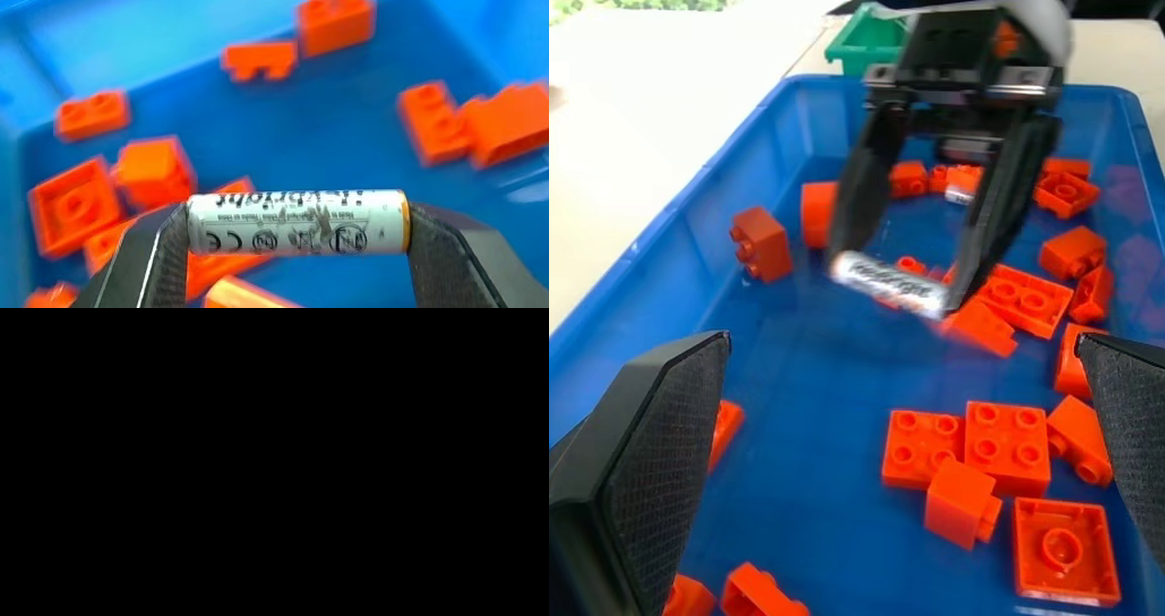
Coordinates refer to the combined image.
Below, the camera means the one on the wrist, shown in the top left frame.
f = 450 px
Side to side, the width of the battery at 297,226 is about 14 millimetres.
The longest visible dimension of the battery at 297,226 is 48 millimetres.
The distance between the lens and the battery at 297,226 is 95 millimetres.
